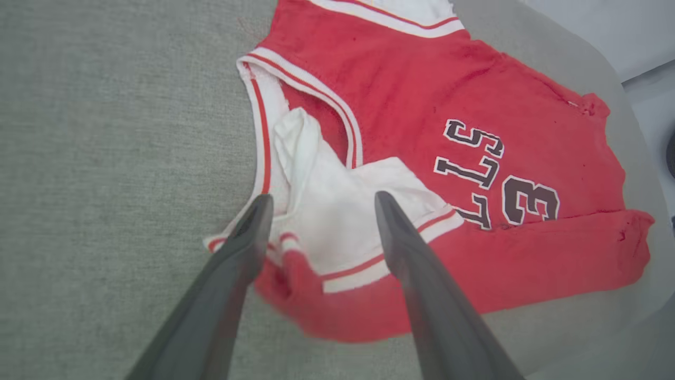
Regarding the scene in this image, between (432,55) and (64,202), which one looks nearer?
(64,202)

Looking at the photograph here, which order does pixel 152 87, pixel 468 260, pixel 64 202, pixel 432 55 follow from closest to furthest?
pixel 64 202
pixel 152 87
pixel 468 260
pixel 432 55

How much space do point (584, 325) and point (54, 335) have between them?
16.79 inches

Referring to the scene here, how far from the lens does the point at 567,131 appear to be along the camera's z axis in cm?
29.7

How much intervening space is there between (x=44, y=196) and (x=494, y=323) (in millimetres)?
312

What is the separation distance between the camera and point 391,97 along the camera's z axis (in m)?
0.205

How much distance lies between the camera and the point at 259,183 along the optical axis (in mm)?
157

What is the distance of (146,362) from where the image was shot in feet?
0.164

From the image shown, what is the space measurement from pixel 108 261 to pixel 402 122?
20.1cm

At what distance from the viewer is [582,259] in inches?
10.02

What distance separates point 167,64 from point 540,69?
0.399m

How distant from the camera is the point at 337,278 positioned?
15.9 cm

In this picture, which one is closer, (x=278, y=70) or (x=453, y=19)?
(x=278, y=70)

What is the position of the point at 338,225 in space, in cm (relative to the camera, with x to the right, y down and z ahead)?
(0.2, 2.7, 15.9)

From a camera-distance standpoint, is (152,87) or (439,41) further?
(439,41)

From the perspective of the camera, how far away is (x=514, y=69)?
0.291 meters

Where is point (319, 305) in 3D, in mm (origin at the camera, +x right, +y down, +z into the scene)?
(-10, 74, 153)

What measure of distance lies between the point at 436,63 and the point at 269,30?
0.476ft

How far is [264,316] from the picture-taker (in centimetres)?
14.6

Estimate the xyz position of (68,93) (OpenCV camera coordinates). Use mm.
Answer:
(-145, -47, 134)

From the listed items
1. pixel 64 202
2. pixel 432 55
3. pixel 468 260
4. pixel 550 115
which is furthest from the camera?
pixel 550 115

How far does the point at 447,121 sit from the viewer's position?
22.1 centimetres

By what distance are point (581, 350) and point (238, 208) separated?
0.367 m
